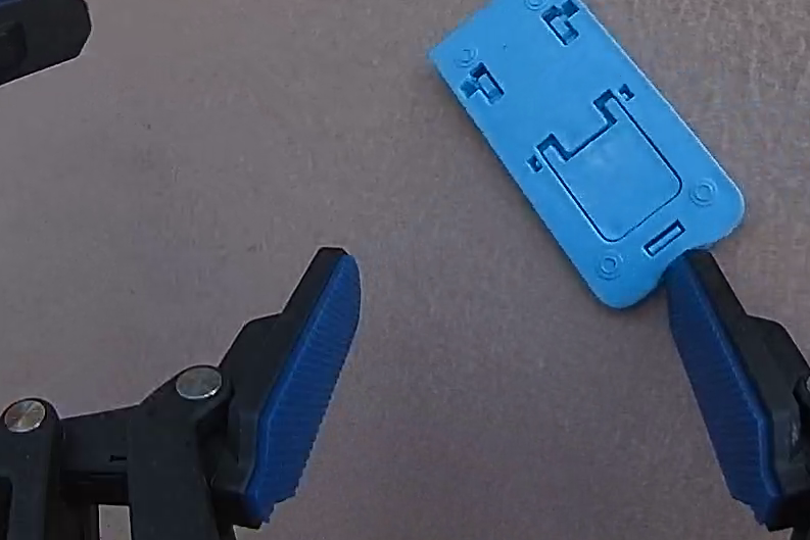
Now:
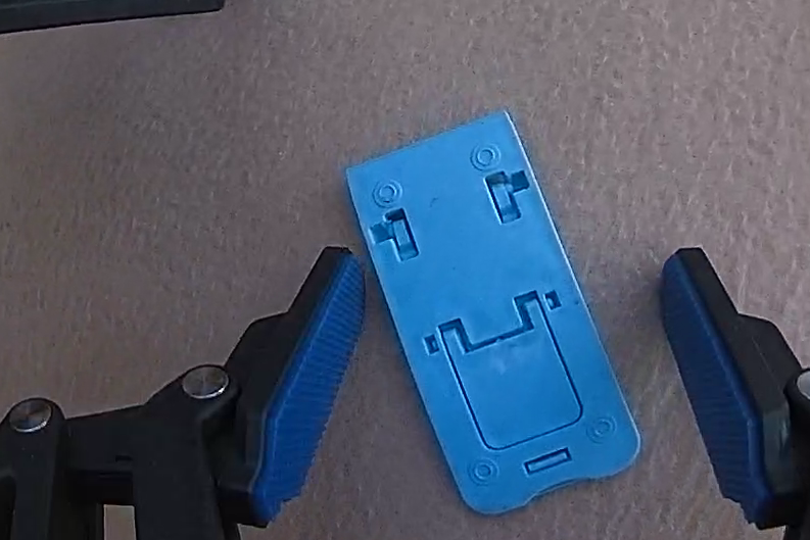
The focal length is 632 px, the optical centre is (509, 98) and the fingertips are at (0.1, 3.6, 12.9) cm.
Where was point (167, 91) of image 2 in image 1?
out of view
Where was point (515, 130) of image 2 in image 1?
out of view
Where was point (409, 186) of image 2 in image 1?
[481, 44]
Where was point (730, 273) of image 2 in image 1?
[740, 59]
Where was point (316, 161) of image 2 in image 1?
[401, 34]
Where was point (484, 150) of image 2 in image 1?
out of view
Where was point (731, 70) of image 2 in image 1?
out of view
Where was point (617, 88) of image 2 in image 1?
out of view
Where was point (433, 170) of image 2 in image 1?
[498, 25]
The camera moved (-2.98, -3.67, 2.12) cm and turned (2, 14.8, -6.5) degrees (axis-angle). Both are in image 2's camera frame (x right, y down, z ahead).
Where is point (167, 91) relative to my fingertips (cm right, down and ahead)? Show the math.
In image 1: out of view, so can't triangulate
Depth ≈ 14.7 cm
Right of the camera ≈ -8.9 cm
Down from the camera ≈ -0.2 cm
Offset = (right, down, depth) − fingertips = (-8.9, -0.2, 14.7) − (0.1, 3.6, 12.9) = (-9.0, -3.8, 1.8) cm
Between the fingers? no
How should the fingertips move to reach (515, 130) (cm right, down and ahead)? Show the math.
In image 1: out of view, so can't triangulate
Depth ≈ 13.7 cm
Right of the camera = (x − centre x) × depth / focal length = (515 − 509) × 13.7 / 632 = 0.1 cm
Down from the camera = (y − centre y) × depth / focal length = (130 − 98) × 13.7 / 632 = 0.7 cm
Offset = (right, down, depth) − fingertips = (0.1, 0.7, 13.7) − (0.1, 3.6, 12.9) = (0.0, -2.9, 0.8) cm
Between the fingers? no
